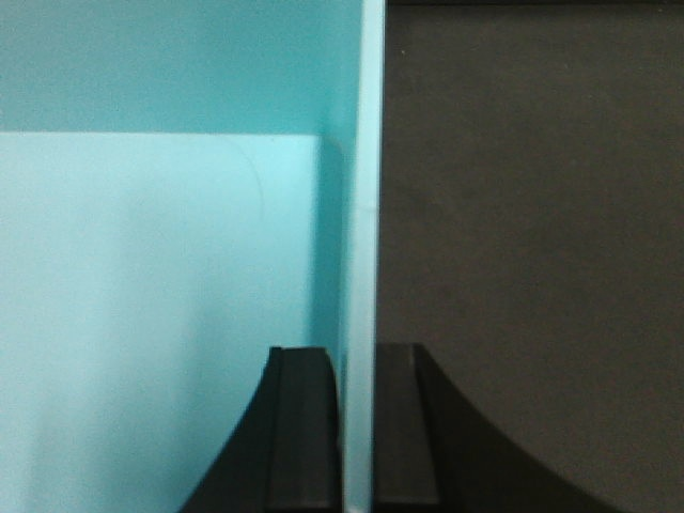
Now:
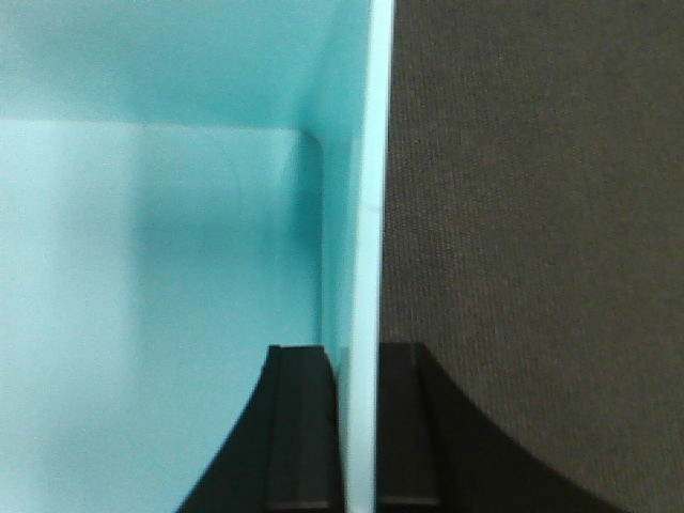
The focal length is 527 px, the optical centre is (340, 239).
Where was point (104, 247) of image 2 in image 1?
hidden
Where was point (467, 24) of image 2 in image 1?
[426, 315]
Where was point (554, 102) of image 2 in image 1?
[469, 357]
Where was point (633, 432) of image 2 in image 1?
out of view
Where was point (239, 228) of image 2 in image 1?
hidden
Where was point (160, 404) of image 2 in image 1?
hidden
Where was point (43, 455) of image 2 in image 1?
out of view
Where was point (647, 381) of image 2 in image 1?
out of view
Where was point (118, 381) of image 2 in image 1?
hidden
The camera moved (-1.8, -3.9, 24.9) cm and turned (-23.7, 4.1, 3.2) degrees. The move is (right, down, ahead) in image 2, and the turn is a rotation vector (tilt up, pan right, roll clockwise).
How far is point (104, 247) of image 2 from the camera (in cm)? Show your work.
In image 1: hidden, so can't triangulate
Estimated depth ≈ 19.9 cm
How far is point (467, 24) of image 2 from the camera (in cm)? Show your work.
In image 1: (426, 315)
Lens distortion: small
With the camera's turn undone = (426, 315) rotated by (23.7, -4.1, -3.2) degrees = (387, 89)
Shift in x = 387 - 467 = -80 px
Pixels from centre = 387 - 340 = 47 px
Depth = (focal length * move right - pixels from centre * move ahead) / shift = (527 * (-1.8) - 47 * 24.9) / (-80) = (-948.6 - 1170.3) / (-80) = -2118.9 / (-80) = 26.5 cm
